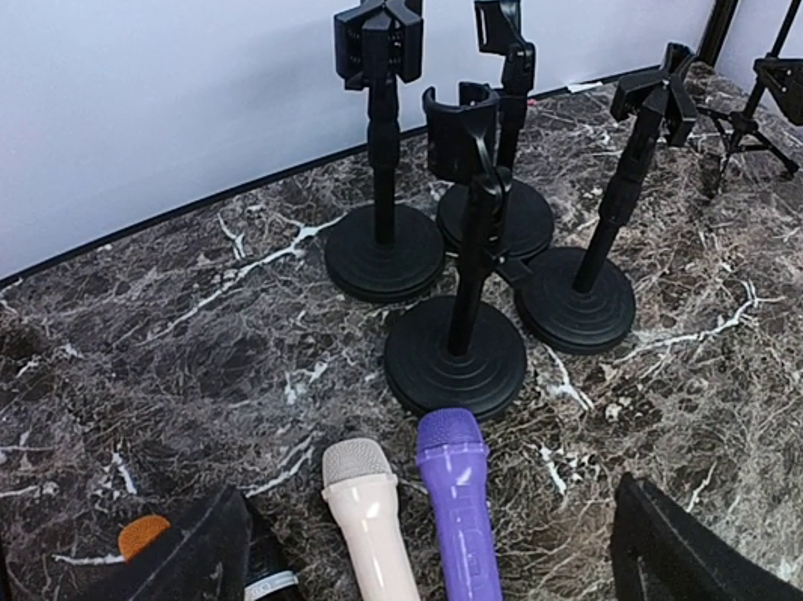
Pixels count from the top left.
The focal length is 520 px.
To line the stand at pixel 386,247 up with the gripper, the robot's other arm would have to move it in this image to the right.
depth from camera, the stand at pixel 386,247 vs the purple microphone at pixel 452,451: farther
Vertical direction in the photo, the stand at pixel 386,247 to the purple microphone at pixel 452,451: down.
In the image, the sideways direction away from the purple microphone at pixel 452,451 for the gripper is left.
